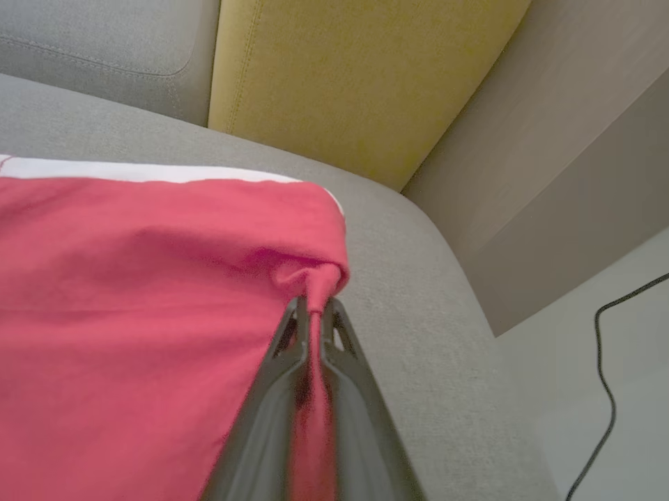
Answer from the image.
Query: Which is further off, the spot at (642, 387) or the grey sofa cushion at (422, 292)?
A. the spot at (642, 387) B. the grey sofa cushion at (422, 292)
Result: A
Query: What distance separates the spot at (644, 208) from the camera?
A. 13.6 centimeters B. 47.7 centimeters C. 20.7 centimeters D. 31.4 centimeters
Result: B
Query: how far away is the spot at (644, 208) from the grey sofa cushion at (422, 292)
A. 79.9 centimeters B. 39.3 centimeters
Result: B
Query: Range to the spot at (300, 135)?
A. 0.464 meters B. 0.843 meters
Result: A
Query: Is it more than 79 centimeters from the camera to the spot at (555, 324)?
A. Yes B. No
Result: B
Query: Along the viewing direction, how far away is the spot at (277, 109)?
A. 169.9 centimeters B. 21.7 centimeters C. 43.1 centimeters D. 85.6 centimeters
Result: C
